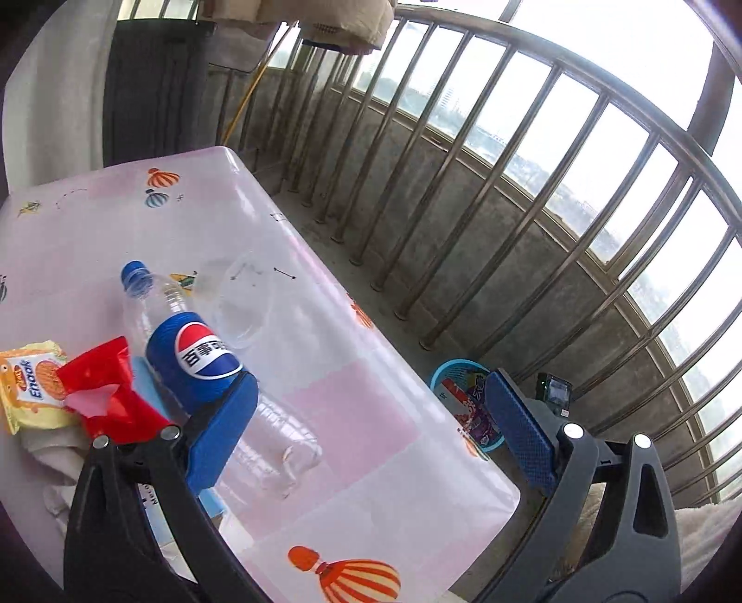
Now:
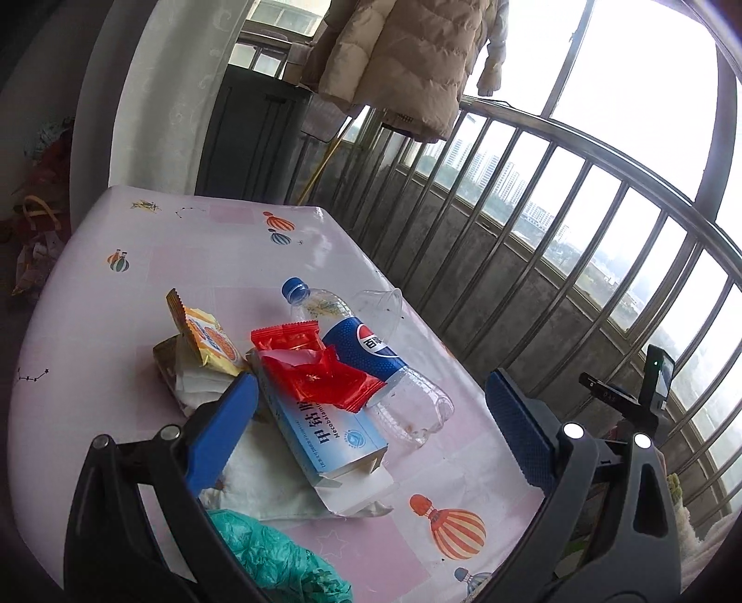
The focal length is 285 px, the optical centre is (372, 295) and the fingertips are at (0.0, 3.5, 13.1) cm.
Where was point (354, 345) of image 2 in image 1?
[171, 364]
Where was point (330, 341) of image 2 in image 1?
[153, 358]
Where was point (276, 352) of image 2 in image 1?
[77, 396]
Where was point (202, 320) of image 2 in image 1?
[37, 354]
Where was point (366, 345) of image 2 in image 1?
[185, 361]
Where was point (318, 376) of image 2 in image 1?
[117, 429]
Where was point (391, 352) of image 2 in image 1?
[228, 364]
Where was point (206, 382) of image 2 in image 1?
[41, 438]
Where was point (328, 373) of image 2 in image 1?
[130, 422]
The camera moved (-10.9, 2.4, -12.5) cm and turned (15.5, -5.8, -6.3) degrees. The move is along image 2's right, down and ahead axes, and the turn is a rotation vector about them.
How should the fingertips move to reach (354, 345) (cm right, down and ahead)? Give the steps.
Same point in image 1: (171, 364)
Lens distortion: too large to triangulate
Depth by eye ≈ 27.9 cm
Right of the camera = (x - centre x) * depth / focal length = (354 - 372) * 27.9 / 285 = -1.8 cm
Down from the camera = (y - centre y) * depth / focal length = (345 - 295) * 27.9 / 285 = 4.9 cm
Offset = (right, down, depth) - fingertips = (-1.8, 4.9, 27.9) - (0.0, 3.5, 13.1) = (-1.8, 1.4, 14.8) cm
Would the fingertips close on that exact spot? no
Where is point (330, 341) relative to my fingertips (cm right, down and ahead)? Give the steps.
Same point in image 1: (153, 358)
Lens distortion: too large to triangulate
Depth by eye ≈ 28.4 cm
Right of the camera = (x - centre x) * depth / focal length = (330 - 372) * 28.4 / 285 = -4.2 cm
Down from the camera = (y - centre y) * depth / focal length = (341 - 295) * 28.4 / 285 = 4.6 cm
Offset = (right, down, depth) - fingertips = (-4.2, 4.6, 28.4) - (0.0, 3.5, 13.1) = (-4.2, 1.1, 15.3) cm
Would the fingertips close on that exact spot? no
